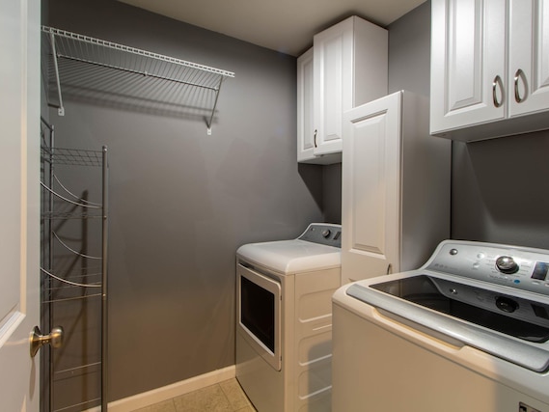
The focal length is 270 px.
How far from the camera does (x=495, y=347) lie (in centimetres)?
65

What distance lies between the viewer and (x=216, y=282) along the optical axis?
1.99 m

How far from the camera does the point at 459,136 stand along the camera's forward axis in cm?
132

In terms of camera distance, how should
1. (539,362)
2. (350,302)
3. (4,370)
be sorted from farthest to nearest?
(350,302) → (539,362) → (4,370)

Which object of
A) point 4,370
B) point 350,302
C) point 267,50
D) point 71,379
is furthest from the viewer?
point 267,50

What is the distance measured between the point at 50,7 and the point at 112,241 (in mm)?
1377

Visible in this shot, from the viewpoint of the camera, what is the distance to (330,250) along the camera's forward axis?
1.77 meters

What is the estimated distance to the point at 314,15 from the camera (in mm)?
1779

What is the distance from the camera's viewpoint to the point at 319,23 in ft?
6.09

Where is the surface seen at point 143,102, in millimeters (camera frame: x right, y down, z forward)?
(-865, -682, 1798)

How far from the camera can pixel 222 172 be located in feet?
6.64

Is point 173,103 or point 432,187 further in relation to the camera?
point 173,103

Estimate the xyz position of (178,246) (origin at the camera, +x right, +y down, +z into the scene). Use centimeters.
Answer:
(-67, 28, 188)

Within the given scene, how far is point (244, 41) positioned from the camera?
2082mm

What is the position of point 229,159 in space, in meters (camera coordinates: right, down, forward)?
(-0.34, -0.35, 2.05)

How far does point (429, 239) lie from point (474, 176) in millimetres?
424

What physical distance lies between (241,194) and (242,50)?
1.11 meters

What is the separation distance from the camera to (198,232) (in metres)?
1.95

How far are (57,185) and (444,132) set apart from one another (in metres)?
2.08

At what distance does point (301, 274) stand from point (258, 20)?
171 centimetres

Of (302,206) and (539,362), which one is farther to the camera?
(302,206)

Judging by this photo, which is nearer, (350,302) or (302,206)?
(350,302)

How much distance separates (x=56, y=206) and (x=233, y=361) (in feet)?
5.17
